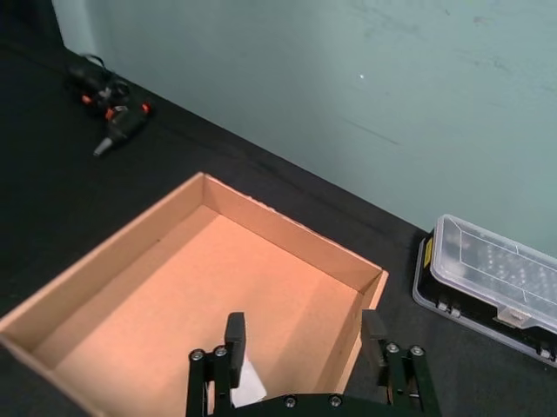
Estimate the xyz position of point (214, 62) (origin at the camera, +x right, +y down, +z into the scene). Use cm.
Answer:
(-14.3, -33.1, 76.9)

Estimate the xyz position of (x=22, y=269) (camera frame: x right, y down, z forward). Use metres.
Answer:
(-0.205, 0.049, 0.272)

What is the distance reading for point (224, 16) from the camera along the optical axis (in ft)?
2.266

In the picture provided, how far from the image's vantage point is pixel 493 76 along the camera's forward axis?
513 millimetres

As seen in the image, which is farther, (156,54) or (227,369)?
(156,54)

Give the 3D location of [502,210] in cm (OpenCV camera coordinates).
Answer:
(40.7, 0.3, 61.6)

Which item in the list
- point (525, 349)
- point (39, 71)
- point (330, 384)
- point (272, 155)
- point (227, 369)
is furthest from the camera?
point (39, 71)

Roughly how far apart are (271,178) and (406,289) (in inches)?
7.69

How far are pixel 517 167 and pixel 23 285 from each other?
0.679 meters

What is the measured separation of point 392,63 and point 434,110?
0.108m

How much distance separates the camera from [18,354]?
206mm

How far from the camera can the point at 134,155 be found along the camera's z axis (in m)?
0.398

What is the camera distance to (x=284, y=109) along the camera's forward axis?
740 mm

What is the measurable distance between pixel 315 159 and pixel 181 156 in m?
0.410

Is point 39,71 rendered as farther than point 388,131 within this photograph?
No

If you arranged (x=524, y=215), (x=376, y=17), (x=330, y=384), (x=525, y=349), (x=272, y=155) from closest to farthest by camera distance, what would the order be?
(x=330, y=384) → (x=525, y=349) → (x=272, y=155) → (x=376, y=17) → (x=524, y=215)

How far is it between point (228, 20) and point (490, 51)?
1.580 ft

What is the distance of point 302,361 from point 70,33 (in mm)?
1006

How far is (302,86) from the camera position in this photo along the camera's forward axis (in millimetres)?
686

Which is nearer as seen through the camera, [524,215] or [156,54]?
[524,215]

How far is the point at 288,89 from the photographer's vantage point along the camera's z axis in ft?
2.322

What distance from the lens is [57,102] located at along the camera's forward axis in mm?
443

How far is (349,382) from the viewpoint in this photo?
262 millimetres
